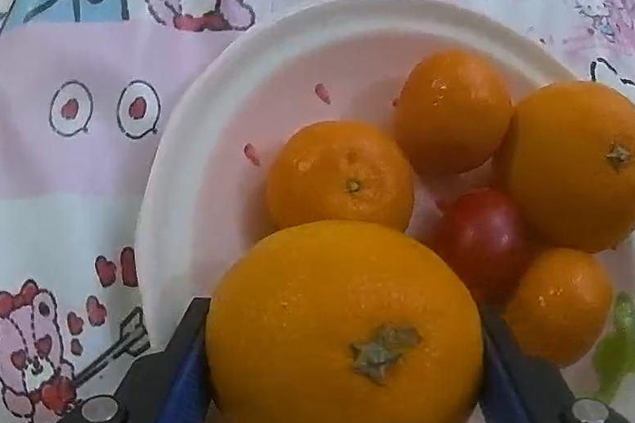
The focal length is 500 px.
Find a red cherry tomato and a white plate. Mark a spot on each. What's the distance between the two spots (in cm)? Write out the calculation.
Red cherry tomato: at (479, 239), depth ≈ 15.7 cm
White plate: at (210, 118), depth ≈ 14.5 cm
Offset across the image ≈ 9.1 cm
Depth offset = 15.7 - 14.5 = 1.2 cm
Straight-line distance = √(offset across the image² + depth offset²) = √(9.1² + 1.2²) = 9.2 cm
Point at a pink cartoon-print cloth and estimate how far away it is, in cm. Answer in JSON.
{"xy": [14, 69], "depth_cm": 13.8}
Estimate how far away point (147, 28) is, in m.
0.156
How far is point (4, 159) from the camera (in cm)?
12.9
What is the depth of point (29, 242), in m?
0.125
